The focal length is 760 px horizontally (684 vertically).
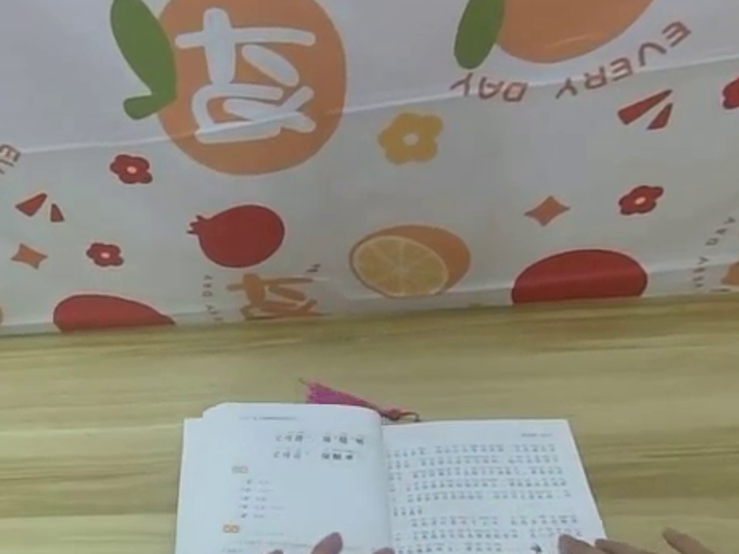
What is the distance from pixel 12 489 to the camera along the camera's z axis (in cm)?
54.4

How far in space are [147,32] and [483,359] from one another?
1.289ft

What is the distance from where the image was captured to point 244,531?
0.502 m

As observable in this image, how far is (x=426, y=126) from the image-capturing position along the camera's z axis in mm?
548

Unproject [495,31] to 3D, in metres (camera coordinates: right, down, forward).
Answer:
(0.072, -0.162, 0.501)

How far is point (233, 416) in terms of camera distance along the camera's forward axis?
1.843 ft

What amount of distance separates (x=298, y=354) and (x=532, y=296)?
0.711 ft

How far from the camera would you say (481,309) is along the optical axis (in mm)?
721

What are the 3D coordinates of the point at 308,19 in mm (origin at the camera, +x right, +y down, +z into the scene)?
(-39, -171, 480)

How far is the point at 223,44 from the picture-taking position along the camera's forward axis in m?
0.479

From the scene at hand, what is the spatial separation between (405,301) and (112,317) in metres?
0.271

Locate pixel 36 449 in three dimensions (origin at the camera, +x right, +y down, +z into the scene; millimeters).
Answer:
(-268, 154, 570)

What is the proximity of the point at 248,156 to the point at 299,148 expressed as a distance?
1.43 inches

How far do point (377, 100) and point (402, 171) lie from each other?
0.223ft

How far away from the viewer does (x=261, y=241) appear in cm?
61.4

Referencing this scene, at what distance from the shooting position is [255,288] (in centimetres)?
66.2

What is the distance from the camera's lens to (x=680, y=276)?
0.719 m
